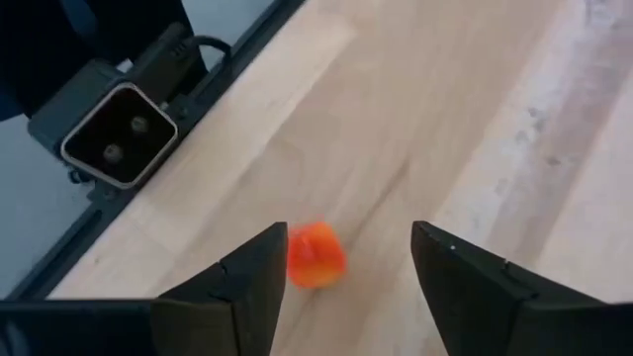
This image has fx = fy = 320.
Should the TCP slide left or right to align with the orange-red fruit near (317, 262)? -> From what I can see, left.
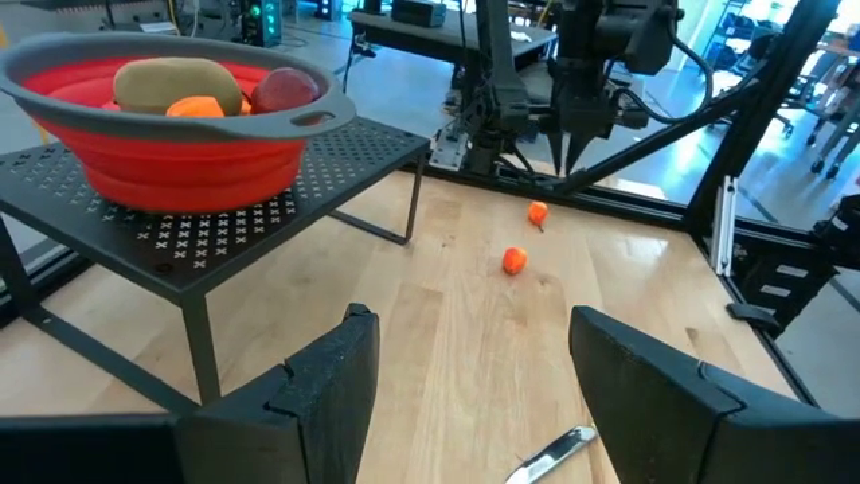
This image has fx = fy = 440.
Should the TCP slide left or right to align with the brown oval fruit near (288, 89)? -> From what I can see, left.
